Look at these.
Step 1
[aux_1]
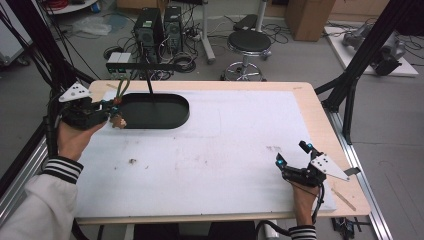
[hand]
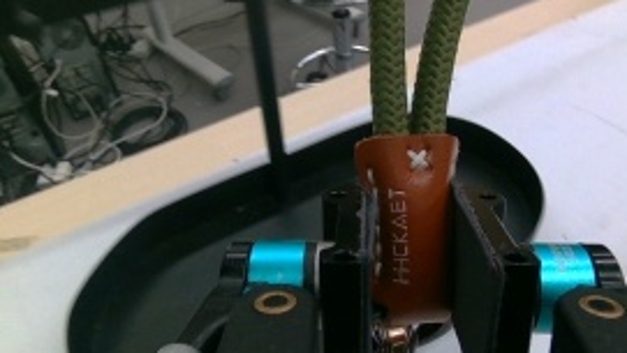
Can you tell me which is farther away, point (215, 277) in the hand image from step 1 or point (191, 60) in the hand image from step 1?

point (191, 60) in the hand image from step 1

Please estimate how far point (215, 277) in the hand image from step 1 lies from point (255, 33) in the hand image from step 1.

approximately 0.15 metres

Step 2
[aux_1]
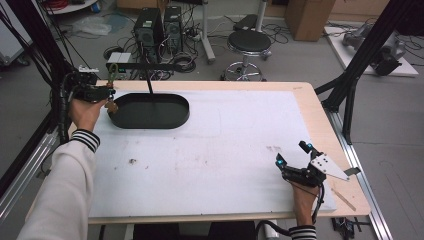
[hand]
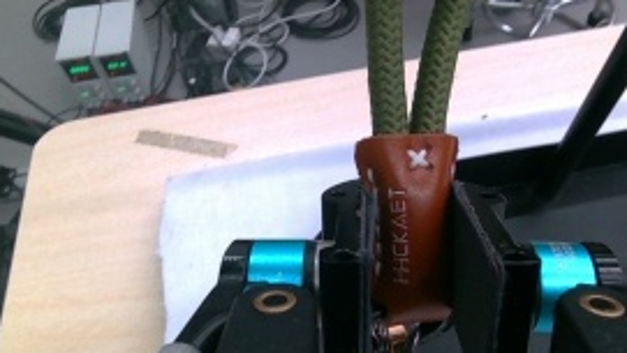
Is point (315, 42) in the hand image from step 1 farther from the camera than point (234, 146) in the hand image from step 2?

yes

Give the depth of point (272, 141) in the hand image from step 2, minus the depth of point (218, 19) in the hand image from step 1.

-1.83 metres

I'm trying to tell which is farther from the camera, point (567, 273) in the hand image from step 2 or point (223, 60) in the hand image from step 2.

point (223, 60) in the hand image from step 2

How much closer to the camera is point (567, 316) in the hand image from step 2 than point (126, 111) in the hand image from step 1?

1.63 metres

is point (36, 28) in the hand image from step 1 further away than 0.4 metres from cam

no

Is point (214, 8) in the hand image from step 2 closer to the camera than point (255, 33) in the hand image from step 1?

no

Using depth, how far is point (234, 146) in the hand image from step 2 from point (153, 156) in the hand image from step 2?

approximately 0.05 metres

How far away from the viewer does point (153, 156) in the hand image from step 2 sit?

approximately 0.33 metres

